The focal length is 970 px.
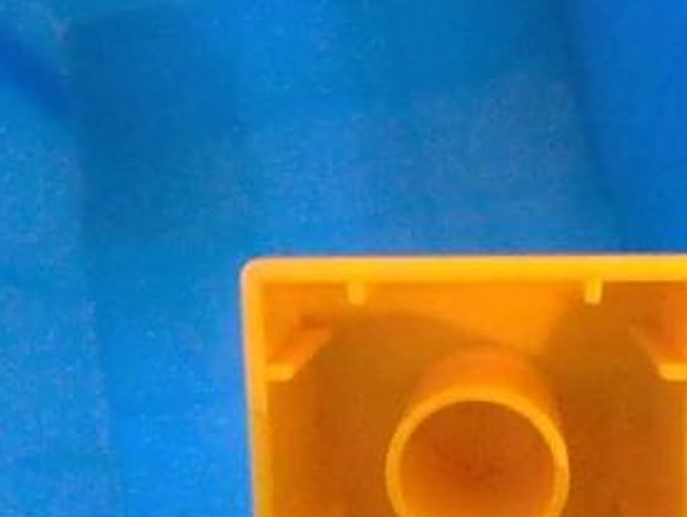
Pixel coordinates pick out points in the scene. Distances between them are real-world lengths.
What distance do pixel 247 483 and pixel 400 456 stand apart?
162 mm

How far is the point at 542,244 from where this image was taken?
225 millimetres

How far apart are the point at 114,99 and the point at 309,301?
18.5 centimetres

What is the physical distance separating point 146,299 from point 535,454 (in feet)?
0.572

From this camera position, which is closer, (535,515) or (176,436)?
(535,515)

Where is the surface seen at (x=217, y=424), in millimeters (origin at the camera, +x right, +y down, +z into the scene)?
(-29, 39, 231)

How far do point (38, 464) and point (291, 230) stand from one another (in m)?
0.077

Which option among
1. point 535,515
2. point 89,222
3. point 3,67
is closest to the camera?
point 535,515

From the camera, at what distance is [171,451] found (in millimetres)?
231

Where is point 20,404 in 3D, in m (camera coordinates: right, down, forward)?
(-0.063, 0.029, 0.198)

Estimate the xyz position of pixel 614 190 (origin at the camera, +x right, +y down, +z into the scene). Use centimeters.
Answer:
(6.2, -1.5, 21.4)

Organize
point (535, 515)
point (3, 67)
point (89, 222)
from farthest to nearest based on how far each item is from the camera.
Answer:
point (89, 222), point (3, 67), point (535, 515)

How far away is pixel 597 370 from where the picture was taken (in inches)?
3.06

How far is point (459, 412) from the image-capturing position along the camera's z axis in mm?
79

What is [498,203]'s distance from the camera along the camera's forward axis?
0.750 ft

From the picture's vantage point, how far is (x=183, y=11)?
0.249 metres

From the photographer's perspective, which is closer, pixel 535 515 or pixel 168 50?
pixel 535 515

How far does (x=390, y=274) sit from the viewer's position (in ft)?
0.233

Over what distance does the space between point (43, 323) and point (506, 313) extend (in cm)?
15.8

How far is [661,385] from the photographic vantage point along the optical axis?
73mm

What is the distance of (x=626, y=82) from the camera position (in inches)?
7.08

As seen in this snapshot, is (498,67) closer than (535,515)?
No
